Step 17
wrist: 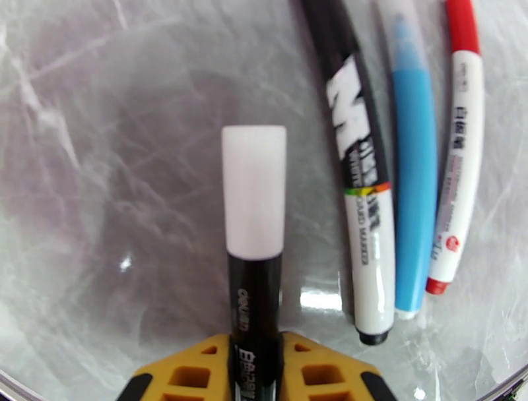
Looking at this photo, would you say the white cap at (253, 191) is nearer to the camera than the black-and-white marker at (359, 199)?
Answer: yep
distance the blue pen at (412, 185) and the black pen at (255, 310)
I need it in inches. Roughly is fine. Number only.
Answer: 3
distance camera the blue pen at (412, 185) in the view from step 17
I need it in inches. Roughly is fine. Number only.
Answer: 3
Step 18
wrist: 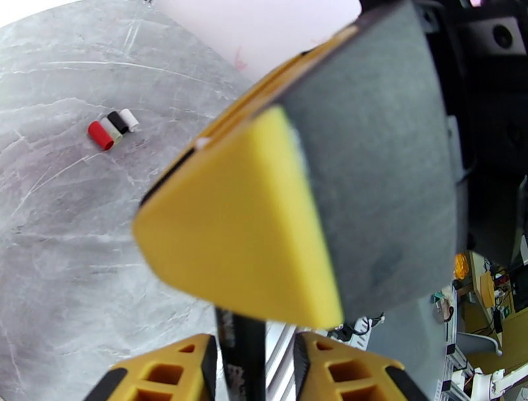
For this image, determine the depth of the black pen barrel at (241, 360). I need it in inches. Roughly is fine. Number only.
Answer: 3
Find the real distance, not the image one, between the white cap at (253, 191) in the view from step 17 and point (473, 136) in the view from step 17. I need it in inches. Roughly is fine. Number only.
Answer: 4
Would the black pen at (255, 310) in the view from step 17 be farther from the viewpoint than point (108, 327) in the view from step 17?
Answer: nope
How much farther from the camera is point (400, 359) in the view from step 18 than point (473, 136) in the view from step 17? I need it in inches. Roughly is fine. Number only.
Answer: 13
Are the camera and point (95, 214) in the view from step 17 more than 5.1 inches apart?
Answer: nope
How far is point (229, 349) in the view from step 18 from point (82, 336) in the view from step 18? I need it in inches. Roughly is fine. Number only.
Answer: 8
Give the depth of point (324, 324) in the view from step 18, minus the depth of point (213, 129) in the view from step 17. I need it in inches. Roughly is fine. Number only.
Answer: -2
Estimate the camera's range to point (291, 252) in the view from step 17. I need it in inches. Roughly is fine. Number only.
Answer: 4
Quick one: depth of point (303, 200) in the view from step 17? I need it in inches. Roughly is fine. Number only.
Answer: 4
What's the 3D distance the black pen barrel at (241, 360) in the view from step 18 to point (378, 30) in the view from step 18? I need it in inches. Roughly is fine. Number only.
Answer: 3
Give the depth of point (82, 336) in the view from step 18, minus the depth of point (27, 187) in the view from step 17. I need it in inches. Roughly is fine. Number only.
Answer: 4
